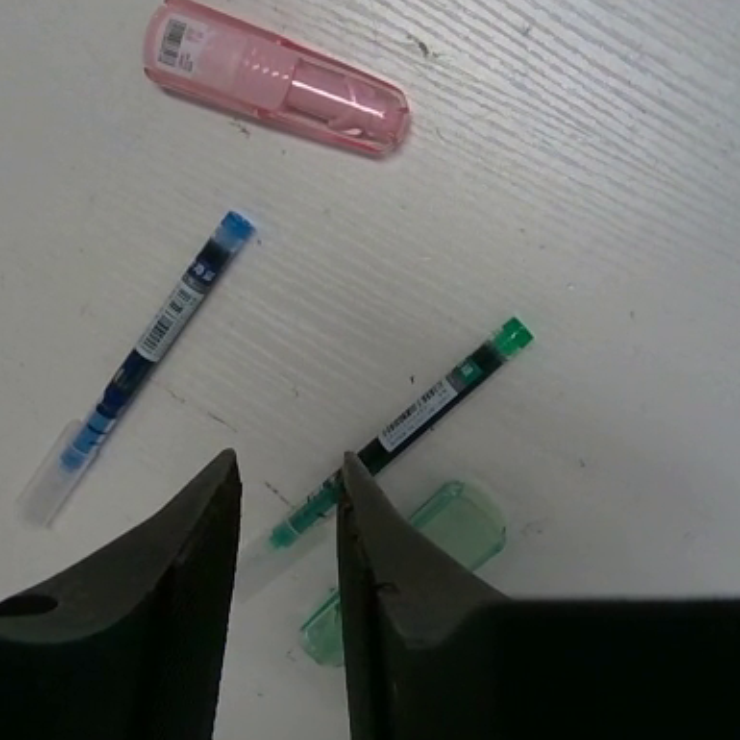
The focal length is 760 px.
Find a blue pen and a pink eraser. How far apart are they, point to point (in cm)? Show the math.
Blue pen: pixel (150, 345), depth ~ 25.7 cm
Pink eraser: pixel (277, 77), depth ~ 22.8 cm
Gap across the image ~ 9.1 cm
Depth gap = 25.7 - 22.8 = 2.9 cm
Straight-line distance = sqrt(gap across the image**2 + depth gap**2) = sqrt(9.1**2 + 2.9**2) = 9.6 cm
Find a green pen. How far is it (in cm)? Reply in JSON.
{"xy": [427, 416], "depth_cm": 24.3}
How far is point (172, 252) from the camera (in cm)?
25.8
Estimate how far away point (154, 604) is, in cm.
7.9
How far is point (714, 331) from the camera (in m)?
0.227
